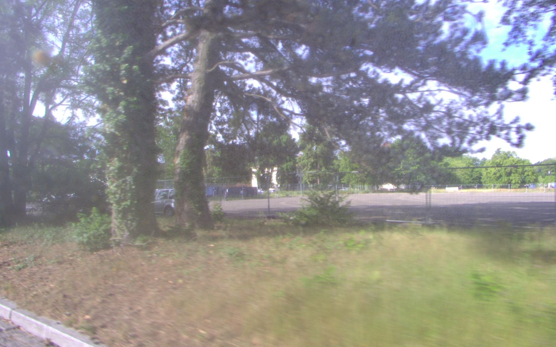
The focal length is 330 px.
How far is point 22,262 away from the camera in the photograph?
6.08m

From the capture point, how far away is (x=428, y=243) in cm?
611

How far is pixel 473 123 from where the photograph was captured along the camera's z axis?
805cm

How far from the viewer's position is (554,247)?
18.3 feet

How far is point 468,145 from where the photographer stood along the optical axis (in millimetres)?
8579

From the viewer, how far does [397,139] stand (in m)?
9.52

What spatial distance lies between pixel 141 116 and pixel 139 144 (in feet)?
1.81

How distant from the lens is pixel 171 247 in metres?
6.18

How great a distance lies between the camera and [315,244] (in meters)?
5.94

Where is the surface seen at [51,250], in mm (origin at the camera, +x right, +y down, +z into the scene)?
(-4297, 1411, 6429)

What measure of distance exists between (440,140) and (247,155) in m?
10.0

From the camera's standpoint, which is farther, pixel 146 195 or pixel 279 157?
pixel 279 157

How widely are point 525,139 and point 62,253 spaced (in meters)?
10.3

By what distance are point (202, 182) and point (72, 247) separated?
3.35 meters

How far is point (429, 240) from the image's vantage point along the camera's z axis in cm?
653

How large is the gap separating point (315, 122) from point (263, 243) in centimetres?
869

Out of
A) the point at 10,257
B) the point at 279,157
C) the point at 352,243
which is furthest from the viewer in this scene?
the point at 279,157

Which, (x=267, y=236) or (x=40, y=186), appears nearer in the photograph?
(x=267, y=236)

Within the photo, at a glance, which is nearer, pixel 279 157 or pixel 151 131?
pixel 151 131

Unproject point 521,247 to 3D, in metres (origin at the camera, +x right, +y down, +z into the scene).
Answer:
(4.44, 1.29, 5.79)

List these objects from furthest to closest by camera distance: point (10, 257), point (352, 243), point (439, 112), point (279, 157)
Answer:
point (279, 157)
point (439, 112)
point (10, 257)
point (352, 243)

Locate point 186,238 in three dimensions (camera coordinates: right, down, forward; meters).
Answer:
(-1.88, 1.29, 6.83)

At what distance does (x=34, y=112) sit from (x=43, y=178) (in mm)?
3444
